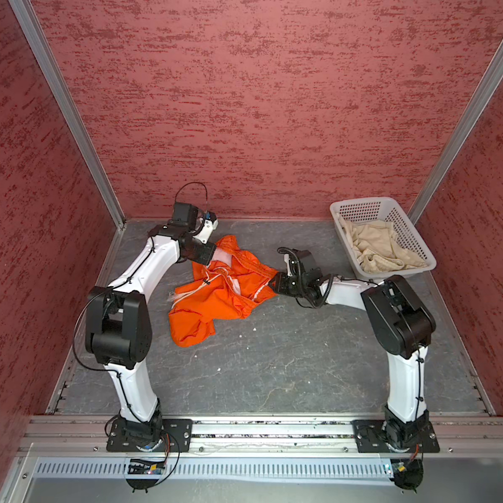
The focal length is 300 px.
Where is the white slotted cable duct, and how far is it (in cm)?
(45, 468), 71.1 cm
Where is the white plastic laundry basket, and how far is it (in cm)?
(379, 240), 111.2 cm
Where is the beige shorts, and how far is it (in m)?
(374, 245), 1.109 m
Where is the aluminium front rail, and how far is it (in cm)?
(210, 433), 76.6 cm
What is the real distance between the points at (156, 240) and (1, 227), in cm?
36.7
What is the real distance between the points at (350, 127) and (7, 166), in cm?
93.0
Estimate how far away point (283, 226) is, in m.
1.233
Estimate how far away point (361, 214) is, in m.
1.206
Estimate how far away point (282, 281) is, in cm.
91.9
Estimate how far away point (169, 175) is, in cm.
111.3
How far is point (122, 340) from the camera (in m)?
0.503
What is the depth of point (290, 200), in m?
1.187
